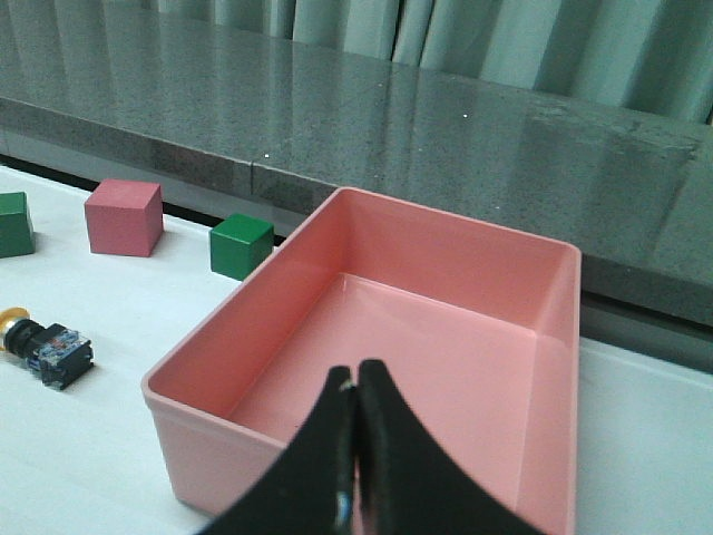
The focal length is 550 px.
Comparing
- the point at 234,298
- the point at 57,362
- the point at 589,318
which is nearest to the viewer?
the point at 234,298

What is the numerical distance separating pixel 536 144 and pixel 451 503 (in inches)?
31.09

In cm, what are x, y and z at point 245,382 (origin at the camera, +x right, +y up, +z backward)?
(-8.4, -10.0, -42.8)

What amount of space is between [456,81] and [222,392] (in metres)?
0.842

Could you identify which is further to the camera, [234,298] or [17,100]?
[17,100]

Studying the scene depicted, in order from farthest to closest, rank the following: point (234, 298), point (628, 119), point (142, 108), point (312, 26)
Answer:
point (312, 26) → point (628, 119) → point (142, 108) → point (234, 298)

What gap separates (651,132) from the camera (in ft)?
3.026

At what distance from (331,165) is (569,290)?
29.2 centimetres

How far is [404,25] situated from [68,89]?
2.150 feet

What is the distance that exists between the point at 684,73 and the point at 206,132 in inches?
34.95

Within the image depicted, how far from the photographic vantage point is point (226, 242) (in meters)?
0.554

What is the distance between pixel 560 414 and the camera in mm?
352

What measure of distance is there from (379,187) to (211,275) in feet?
0.657

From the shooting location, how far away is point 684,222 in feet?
2.006

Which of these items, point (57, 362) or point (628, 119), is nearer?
point (57, 362)

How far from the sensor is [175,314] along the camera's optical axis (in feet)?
1.692

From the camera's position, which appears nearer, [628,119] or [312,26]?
[628,119]

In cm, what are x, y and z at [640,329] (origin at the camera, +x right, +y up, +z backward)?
(28.1, -7.3, -54.2)

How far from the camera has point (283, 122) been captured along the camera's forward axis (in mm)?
725

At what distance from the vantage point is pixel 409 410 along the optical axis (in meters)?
0.092

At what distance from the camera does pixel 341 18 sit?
3.818 feet

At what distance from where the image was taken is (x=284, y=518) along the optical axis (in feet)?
0.208

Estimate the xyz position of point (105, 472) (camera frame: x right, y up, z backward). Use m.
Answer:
(-0.166, -0.145, -0.371)
